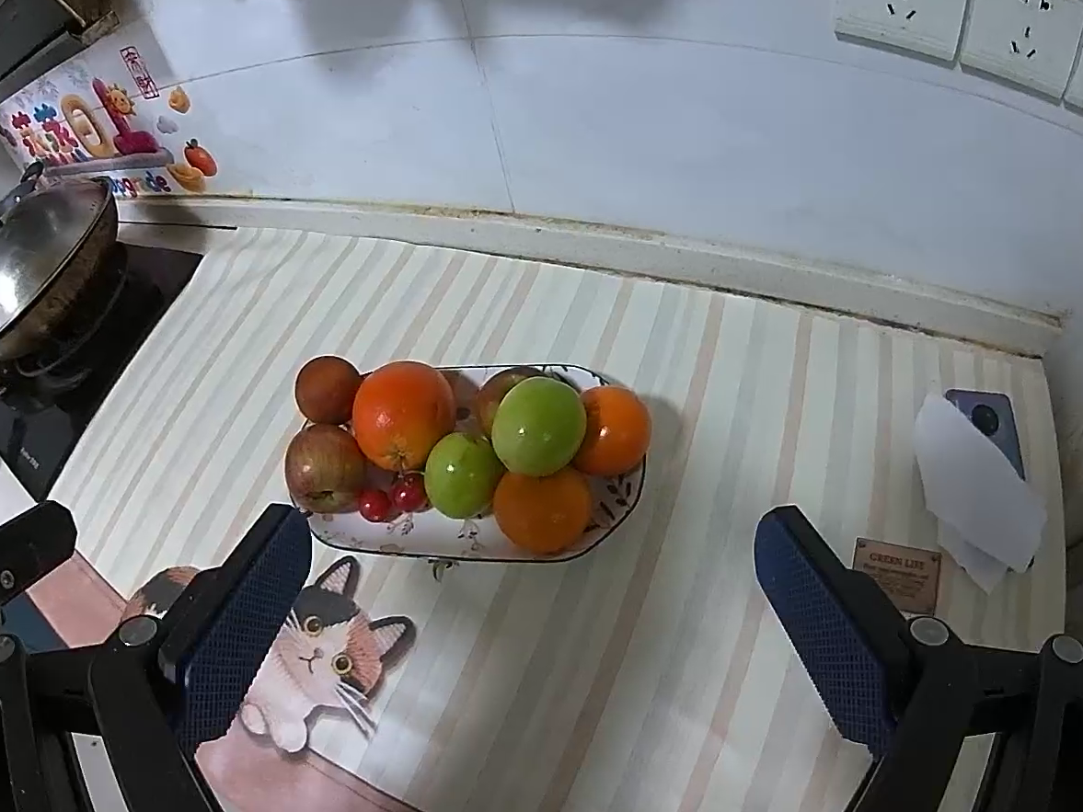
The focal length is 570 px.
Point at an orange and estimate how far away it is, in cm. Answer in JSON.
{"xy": [542, 513], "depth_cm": 34.0}
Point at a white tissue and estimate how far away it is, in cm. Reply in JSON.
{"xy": [992, 517], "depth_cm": 29.3}
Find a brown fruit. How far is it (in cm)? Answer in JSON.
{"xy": [328, 384], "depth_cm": 40.8}
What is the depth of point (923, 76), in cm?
27.4
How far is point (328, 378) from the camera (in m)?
0.41
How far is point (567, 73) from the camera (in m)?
0.39
